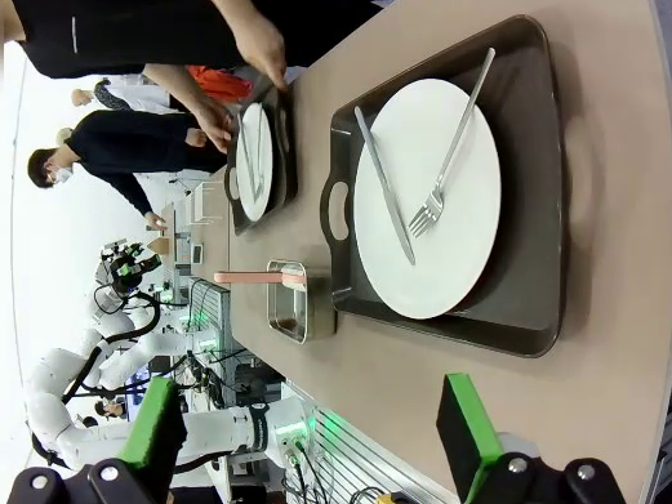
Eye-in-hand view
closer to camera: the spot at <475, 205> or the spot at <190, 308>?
spot at <475, 205>

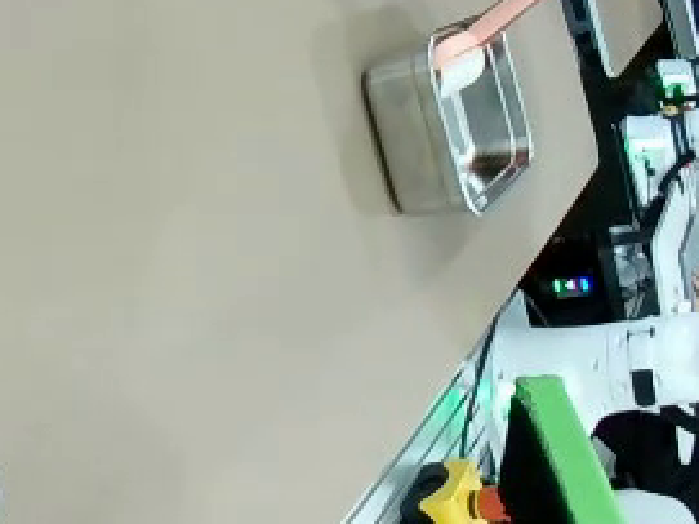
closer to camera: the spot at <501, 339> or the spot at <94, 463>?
spot at <94, 463>

